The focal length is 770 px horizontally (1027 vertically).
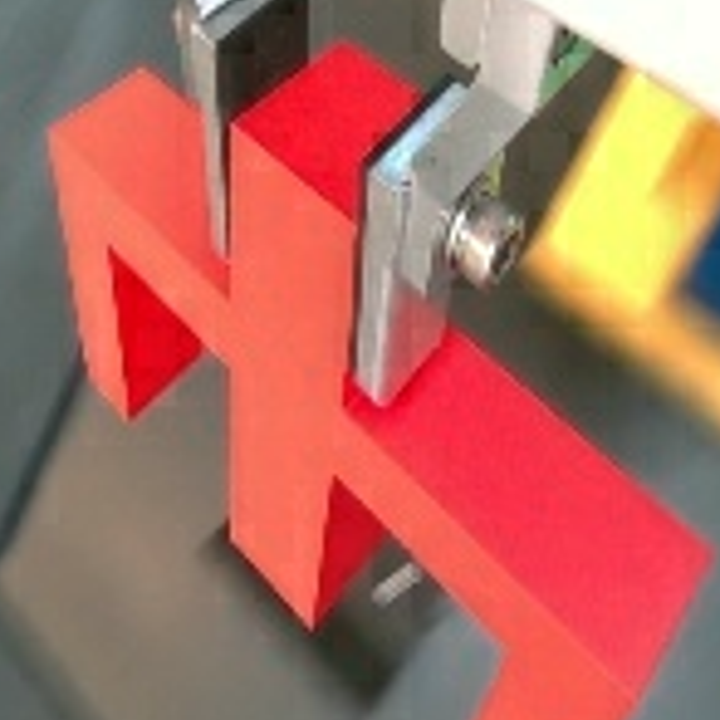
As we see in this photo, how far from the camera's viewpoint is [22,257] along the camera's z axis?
478mm

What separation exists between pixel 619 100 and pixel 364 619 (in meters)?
0.24

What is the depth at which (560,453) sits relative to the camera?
0.482 feet

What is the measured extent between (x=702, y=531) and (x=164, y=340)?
299 mm

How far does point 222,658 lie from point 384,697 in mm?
105

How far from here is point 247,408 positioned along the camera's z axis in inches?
6.55

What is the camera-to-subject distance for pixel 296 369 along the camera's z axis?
0.15 m

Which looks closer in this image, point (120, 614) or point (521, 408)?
point (521, 408)

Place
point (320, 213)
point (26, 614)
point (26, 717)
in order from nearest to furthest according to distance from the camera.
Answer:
point (320, 213), point (26, 717), point (26, 614)

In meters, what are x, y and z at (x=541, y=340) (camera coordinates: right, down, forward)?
(0.097, -0.007, 0.429)

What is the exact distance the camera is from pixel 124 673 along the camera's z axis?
0.48 metres

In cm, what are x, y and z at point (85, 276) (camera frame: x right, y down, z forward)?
(-7.3, -1.7, 19.8)

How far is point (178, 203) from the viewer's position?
0.17 meters

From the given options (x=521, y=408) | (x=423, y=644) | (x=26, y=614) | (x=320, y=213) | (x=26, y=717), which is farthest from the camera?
(x=26, y=614)

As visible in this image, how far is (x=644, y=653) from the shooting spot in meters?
0.13

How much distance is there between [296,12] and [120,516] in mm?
404

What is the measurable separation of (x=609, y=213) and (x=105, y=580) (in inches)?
13.82

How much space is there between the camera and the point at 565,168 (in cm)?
43.3

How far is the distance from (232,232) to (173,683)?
0.38 metres

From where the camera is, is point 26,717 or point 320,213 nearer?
point 320,213

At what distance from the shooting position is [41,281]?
0.49 meters

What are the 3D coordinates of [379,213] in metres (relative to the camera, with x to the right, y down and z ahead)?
(0.003, -0.016, 0.112)

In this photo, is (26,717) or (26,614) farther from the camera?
(26,614)
